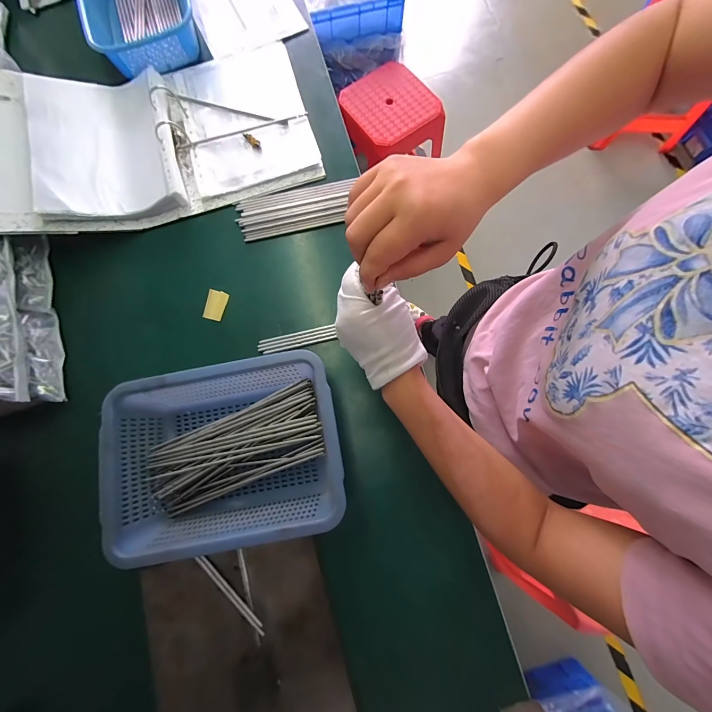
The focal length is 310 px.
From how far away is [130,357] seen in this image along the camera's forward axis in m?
0.558

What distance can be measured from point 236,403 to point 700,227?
0.528 meters

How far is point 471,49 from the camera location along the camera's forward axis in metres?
1.431

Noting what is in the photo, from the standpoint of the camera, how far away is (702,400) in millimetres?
150

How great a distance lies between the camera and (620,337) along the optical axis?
18.5cm

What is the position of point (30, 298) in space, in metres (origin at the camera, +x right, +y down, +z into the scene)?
(-0.548, -0.096, 0.522)

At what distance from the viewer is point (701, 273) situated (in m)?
0.161

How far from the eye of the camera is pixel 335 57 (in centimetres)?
101.5

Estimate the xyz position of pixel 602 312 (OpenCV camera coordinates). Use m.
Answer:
(0.163, -0.029, 0.205)

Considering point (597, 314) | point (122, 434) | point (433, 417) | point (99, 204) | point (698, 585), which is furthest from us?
point (99, 204)

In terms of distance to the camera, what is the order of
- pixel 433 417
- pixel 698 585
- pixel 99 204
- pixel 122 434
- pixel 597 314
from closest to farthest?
1. pixel 698 585
2. pixel 597 314
3. pixel 433 417
4. pixel 122 434
5. pixel 99 204

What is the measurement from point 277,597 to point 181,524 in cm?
16.8

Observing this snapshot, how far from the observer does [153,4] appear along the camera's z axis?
2.101ft

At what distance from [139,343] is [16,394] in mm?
167

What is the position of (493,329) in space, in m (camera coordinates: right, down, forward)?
(0.173, -0.034, 0.391)

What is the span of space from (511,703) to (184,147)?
3.298 feet

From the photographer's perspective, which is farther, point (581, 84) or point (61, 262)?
point (61, 262)

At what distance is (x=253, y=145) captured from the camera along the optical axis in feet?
1.917

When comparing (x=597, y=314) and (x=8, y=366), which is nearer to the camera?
(x=597, y=314)

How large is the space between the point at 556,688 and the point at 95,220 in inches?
58.04

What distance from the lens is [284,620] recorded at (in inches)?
16.18

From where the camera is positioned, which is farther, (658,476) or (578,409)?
(578,409)

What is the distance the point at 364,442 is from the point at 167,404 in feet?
1.033
